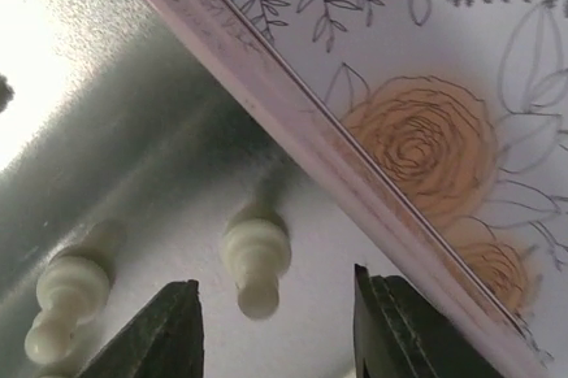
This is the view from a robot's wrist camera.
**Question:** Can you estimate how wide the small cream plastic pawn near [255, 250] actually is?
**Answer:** 0.5 inches

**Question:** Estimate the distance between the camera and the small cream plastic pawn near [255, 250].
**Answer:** 4.8 inches

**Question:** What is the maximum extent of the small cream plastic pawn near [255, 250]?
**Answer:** 0.8 inches

